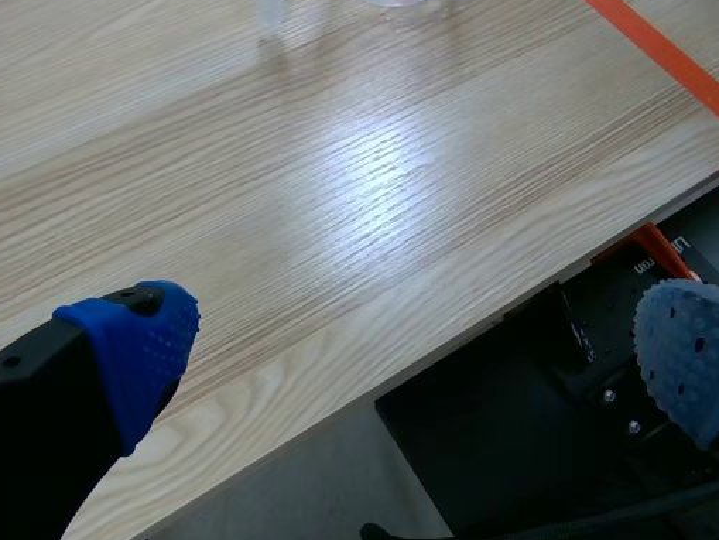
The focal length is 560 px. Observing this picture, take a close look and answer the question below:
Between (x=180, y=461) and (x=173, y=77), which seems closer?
(x=180, y=461)

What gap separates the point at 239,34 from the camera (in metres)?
0.35

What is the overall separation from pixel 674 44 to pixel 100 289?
356 mm

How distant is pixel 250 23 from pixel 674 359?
0.33 m

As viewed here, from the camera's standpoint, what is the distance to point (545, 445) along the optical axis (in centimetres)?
45.2

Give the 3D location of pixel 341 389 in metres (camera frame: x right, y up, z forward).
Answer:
(-0.008, -0.054, 0.249)

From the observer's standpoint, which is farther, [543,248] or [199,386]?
[543,248]

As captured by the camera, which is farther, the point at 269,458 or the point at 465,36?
the point at 465,36

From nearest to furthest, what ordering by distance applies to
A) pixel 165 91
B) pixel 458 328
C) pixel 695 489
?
pixel 458 328, pixel 165 91, pixel 695 489

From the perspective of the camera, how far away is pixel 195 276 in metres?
0.28

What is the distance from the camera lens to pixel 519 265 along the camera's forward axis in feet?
0.90

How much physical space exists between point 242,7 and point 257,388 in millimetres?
245

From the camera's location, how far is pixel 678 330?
0.10m

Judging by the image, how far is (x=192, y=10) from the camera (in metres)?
0.36

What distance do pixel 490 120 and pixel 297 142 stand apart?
0.357 ft

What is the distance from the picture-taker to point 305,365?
0.25 meters

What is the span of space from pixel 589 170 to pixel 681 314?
0.705ft

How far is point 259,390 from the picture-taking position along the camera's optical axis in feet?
0.82

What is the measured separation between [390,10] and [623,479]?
39.1 centimetres

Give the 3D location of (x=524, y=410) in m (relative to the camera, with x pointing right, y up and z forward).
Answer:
(0.141, -0.120, 0.466)

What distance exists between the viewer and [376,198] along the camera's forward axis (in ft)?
0.96

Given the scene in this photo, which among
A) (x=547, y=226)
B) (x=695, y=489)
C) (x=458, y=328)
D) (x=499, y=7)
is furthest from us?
(x=695, y=489)

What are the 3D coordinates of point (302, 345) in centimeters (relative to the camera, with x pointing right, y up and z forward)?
(-2.6, -3.5, 25.9)
